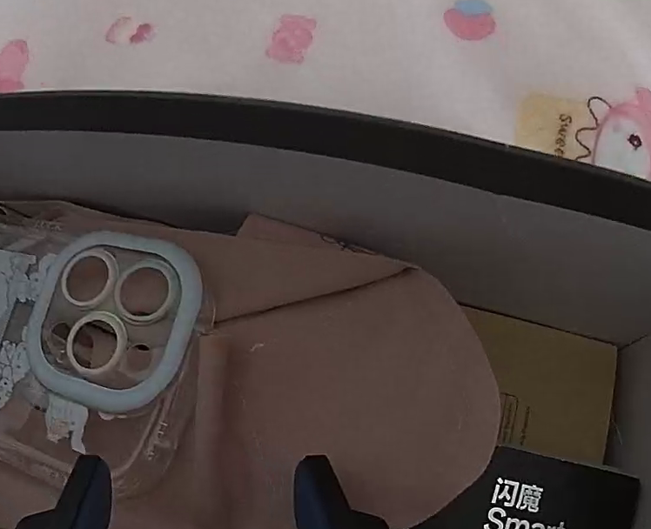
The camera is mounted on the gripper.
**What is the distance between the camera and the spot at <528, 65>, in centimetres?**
23.1 centimetres

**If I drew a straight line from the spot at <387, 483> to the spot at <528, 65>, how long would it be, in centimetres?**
20.2 centimetres

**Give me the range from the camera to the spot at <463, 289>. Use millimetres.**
160 millimetres

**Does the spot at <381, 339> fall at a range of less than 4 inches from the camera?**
No

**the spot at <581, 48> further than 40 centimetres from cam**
No

